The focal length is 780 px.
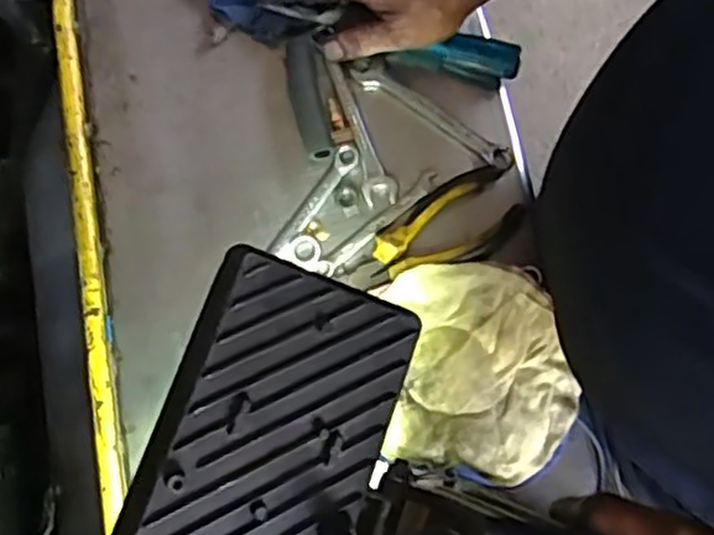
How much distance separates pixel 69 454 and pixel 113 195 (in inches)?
10.98

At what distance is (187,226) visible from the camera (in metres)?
0.587

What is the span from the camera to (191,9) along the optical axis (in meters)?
0.607

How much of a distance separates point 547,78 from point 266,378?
50.77 inches

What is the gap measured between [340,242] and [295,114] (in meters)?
0.106

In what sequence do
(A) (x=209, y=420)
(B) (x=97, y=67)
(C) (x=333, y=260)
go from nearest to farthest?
(A) (x=209, y=420) < (C) (x=333, y=260) < (B) (x=97, y=67)

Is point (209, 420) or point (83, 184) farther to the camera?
point (83, 184)

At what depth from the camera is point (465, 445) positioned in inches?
20.30

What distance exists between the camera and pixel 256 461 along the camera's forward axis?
1.137ft

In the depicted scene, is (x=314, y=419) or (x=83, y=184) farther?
(x=83, y=184)

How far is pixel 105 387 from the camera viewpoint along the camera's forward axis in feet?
1.849

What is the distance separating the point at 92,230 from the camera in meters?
0.587

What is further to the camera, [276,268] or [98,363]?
[98,363]

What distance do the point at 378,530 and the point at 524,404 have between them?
186 millimetres

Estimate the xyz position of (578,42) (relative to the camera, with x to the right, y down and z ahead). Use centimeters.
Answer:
(43.0, -43.8, 147.1)

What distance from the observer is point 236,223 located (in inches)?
22.96

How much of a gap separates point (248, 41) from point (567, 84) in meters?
1.049

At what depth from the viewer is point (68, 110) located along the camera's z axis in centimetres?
60.8

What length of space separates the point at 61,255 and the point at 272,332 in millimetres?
584

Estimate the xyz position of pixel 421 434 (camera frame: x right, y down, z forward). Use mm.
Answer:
(43, 111, 517)

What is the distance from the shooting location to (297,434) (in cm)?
35.4

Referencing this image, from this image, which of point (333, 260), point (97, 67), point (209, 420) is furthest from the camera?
point (97, 67)

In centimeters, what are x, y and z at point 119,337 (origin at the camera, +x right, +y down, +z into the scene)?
(-16.9, 5.0, 57.3)
